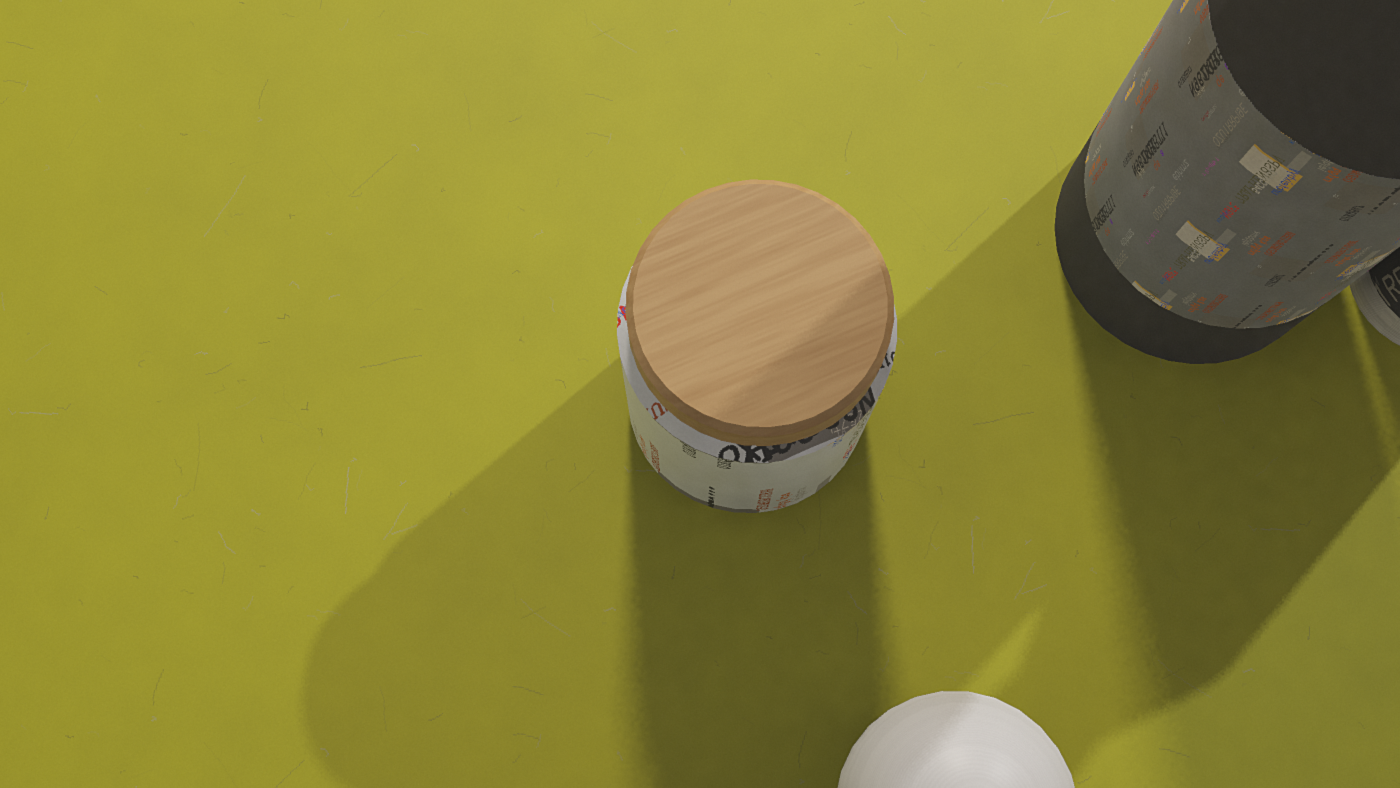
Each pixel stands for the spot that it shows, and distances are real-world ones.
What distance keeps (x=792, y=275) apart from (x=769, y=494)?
8.0 centimetres

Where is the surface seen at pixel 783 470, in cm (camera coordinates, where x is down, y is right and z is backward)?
(2.1, 2.2, -41.9)

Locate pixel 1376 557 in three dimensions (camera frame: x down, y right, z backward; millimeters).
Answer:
(51, 210, -483)

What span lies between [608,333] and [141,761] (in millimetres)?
192

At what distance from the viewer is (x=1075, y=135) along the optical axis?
1.697ft

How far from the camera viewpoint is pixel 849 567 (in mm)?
481

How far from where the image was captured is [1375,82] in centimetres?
31.6

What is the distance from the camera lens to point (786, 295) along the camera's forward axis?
15.59 inches

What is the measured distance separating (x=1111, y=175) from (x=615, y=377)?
6.44 inches

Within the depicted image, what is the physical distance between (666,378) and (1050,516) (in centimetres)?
15.7

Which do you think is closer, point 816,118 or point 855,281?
point 855,281

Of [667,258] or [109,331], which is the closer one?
[667,258]

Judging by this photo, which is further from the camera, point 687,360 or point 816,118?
point 816,118

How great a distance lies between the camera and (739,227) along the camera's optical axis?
15.77 inches

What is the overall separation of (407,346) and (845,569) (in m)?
0.156

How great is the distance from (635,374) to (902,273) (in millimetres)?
131

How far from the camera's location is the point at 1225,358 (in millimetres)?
494

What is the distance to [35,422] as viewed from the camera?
49.1 cm

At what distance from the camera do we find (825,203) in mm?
402

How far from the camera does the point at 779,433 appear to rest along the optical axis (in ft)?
1.276

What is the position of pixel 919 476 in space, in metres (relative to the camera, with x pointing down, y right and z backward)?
(0.026, 0.069, -0.489)
